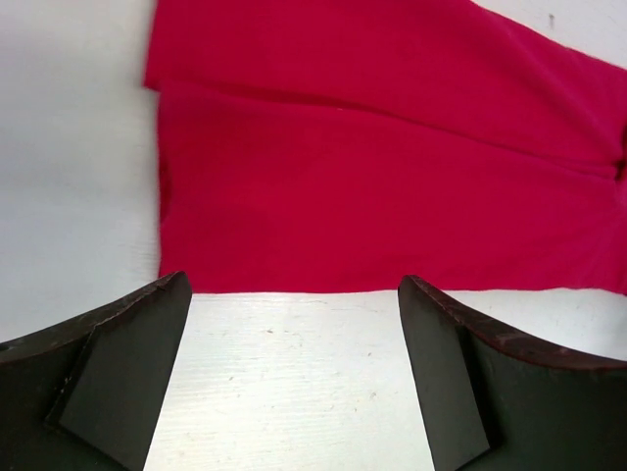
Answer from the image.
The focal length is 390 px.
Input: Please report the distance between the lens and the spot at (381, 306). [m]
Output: 0.31m
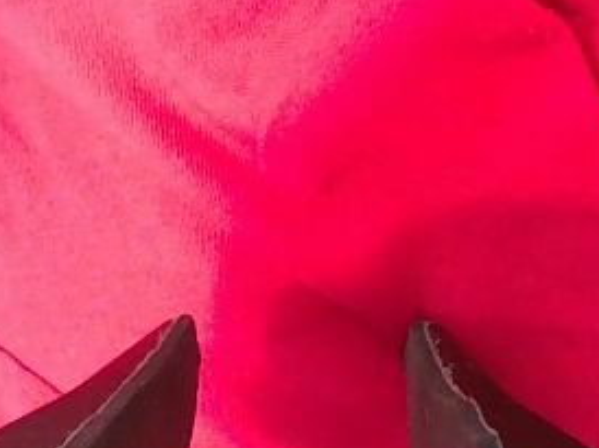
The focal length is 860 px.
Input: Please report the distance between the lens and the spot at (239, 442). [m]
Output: 0.16m
